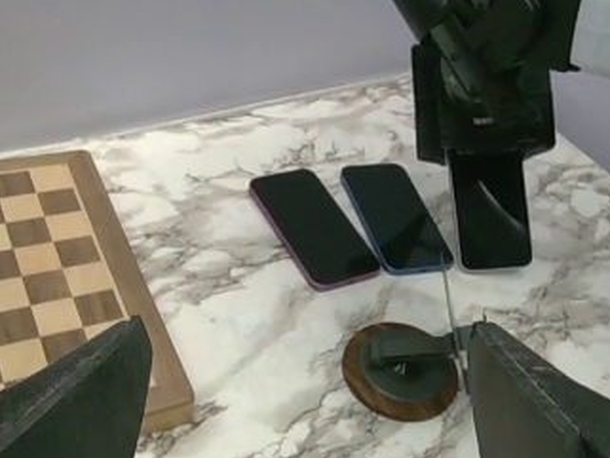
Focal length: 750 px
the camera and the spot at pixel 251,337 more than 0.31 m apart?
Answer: Yes
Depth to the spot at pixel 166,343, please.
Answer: 0.542 m
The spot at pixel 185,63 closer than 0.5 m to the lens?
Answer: No
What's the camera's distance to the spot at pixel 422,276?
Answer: 0.675 m
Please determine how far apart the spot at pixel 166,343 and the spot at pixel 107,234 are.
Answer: 0.121 m
